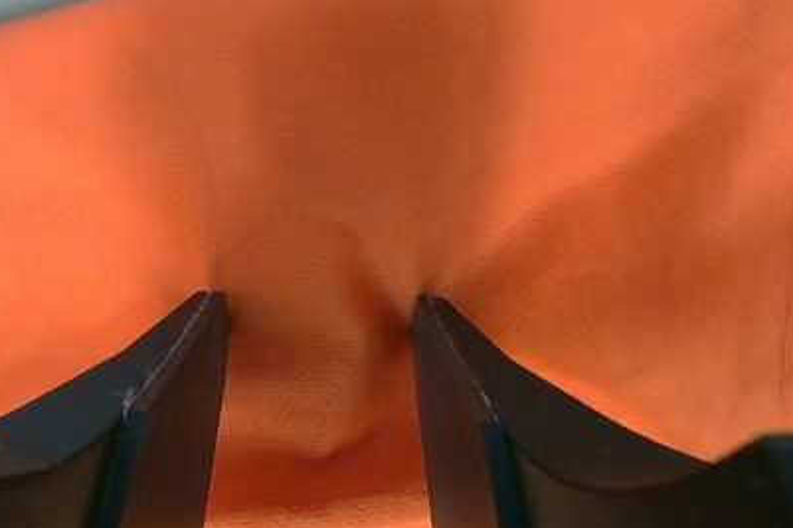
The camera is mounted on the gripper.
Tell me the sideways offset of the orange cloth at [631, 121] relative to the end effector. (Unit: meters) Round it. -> 0.05 meters right
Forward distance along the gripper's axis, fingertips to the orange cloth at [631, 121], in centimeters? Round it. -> Approx. 1 centimeter
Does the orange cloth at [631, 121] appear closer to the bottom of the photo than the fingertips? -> No
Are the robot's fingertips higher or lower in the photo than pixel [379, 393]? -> Higher
